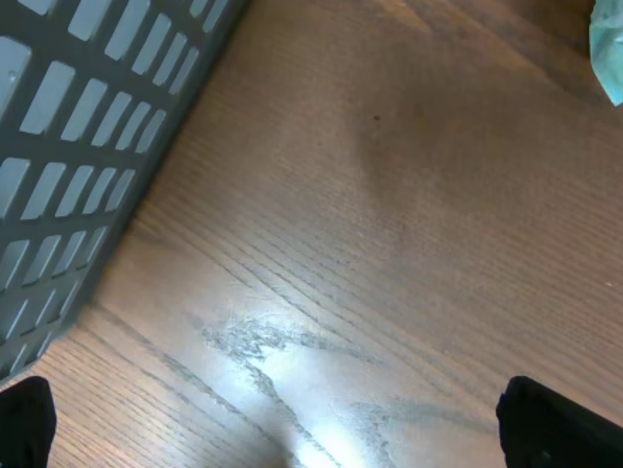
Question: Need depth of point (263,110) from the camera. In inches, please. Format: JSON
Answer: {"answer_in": 11.1}

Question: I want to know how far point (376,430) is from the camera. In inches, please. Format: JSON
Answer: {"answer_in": 11.0}

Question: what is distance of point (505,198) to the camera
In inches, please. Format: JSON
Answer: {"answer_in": 10.5}

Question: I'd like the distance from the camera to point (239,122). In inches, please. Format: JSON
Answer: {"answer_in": 11.1}

